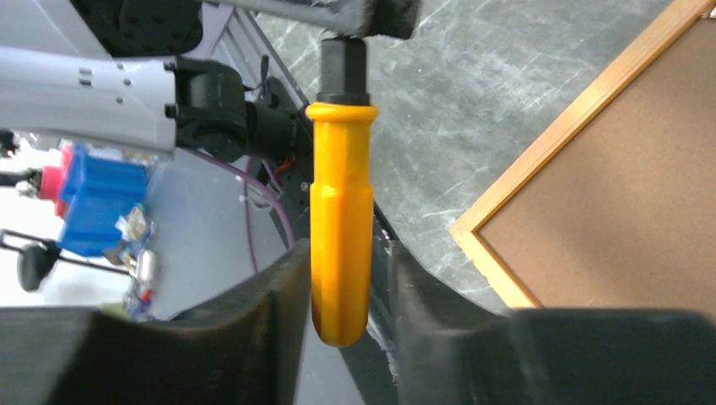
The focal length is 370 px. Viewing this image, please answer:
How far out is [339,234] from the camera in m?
0.104

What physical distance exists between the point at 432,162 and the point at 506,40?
0.115m

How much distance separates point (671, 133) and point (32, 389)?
0.284 metres

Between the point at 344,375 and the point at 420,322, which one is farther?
the point at 344,375

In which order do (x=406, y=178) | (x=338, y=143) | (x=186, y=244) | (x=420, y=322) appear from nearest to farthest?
(x=420, y=322) < (x=338, y=143) < (x=406, y=178) < (x=186, y=244)

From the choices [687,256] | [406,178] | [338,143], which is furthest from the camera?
[406,178]

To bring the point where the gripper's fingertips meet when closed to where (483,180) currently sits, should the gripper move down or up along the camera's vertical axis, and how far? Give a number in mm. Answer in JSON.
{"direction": "up", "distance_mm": 35}

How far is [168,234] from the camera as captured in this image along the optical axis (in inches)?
26.83

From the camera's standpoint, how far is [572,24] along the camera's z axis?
10.38 inches

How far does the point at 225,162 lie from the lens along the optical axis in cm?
40.2

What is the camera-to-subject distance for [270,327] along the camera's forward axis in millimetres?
82

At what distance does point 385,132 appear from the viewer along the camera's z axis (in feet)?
1.208

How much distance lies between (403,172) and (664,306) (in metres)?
0.214

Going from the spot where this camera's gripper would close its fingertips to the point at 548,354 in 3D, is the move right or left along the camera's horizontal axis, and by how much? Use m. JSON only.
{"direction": "right", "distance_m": 0.021}

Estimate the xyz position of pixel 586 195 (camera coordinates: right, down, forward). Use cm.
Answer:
(14.7, -0.4, 24.0)

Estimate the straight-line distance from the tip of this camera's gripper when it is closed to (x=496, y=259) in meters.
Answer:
0.160

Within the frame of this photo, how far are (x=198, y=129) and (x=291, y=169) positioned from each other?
4.85 inches

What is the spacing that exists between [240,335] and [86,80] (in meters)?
0.337

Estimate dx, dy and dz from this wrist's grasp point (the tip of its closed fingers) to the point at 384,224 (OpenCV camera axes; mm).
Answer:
(25, 4, 207)

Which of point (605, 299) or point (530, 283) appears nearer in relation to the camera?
point (605, 299)

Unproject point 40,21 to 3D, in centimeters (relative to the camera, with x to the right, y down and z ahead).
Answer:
(-18.9, -10.4, 21.1)

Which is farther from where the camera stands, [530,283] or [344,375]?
[344,375]

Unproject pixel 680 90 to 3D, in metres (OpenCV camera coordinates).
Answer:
(0.186, -0.065, 0.213)

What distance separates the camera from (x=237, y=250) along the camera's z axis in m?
0.514

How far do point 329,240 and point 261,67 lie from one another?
1.445 feet

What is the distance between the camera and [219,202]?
1.852 feet

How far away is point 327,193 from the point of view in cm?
10.1
